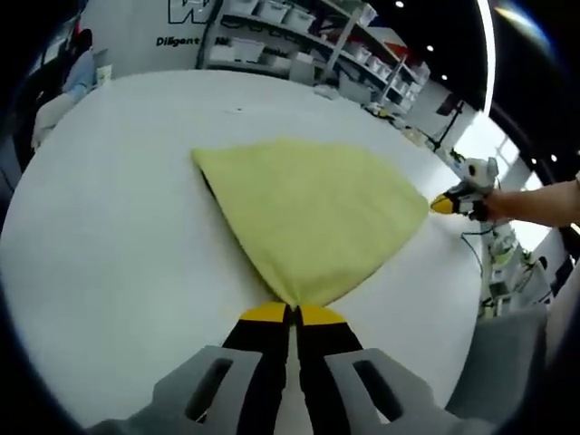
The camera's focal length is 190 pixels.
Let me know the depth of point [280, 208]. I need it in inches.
7.2

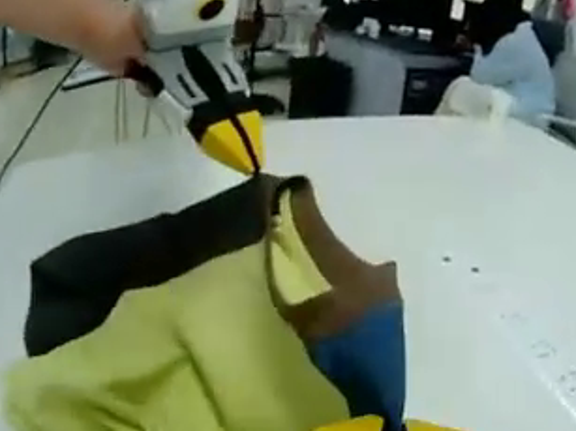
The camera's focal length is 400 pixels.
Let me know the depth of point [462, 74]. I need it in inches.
82.2

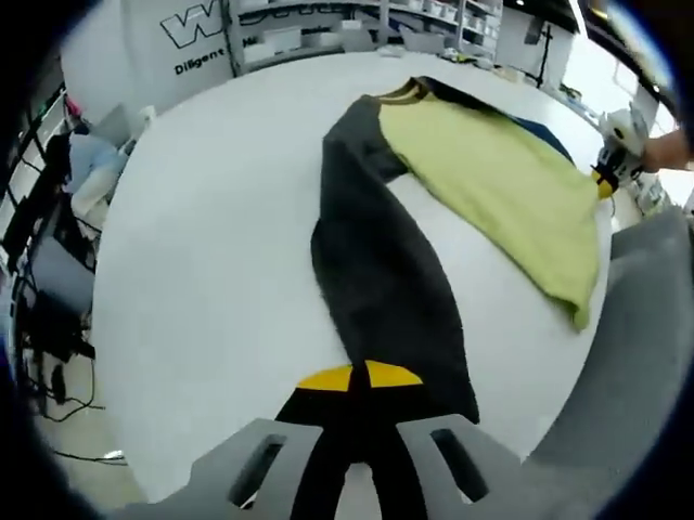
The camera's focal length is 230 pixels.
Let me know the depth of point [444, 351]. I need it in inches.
4.7

